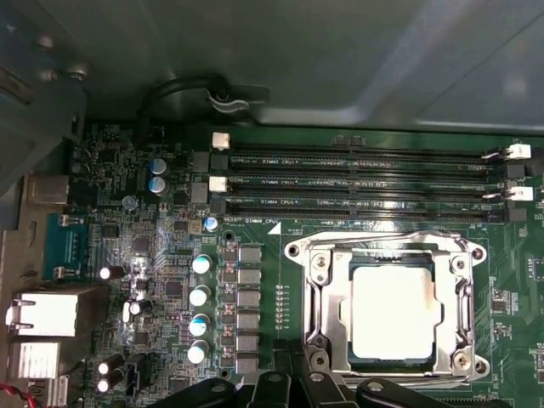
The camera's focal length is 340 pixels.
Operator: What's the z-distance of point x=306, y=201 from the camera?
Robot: ~16.9 cm
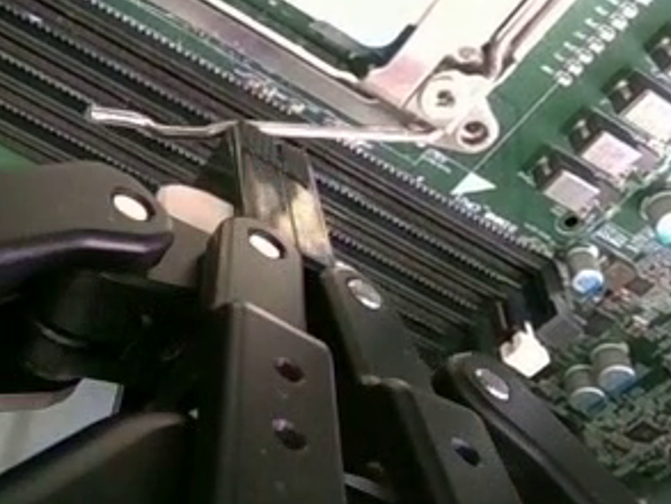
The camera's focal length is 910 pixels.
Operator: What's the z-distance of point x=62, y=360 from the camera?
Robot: ~10.8 cm
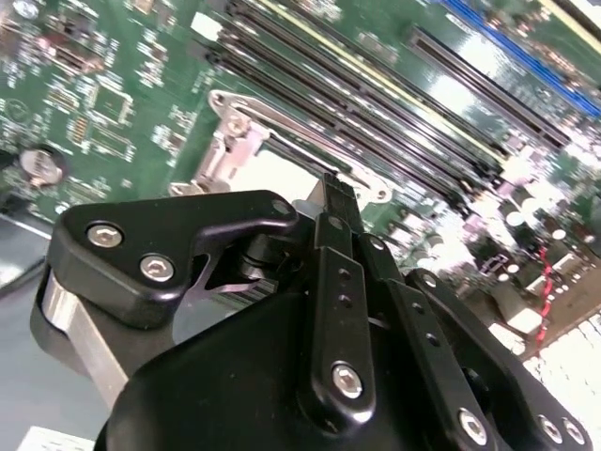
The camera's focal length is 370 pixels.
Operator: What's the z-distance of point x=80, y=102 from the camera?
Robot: ~17.8 cm
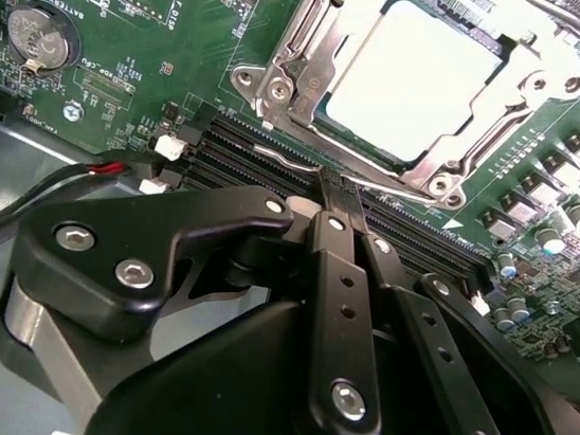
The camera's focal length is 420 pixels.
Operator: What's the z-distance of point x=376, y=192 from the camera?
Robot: ~17.0 cm
